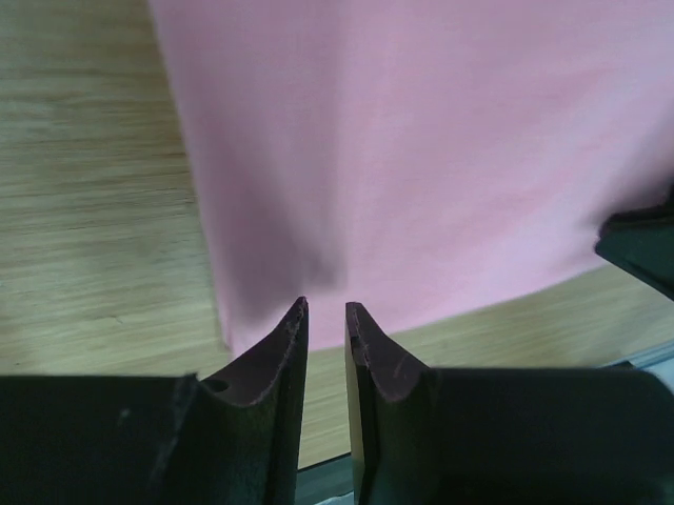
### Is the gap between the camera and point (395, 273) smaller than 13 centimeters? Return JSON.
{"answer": false}

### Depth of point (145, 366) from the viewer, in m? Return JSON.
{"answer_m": 0.171}

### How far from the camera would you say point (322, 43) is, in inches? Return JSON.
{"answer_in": 4.1}

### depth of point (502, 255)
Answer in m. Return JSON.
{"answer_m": 0.203}

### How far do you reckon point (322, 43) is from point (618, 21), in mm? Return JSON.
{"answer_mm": 93}

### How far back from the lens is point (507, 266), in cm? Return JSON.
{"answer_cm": 21.3}

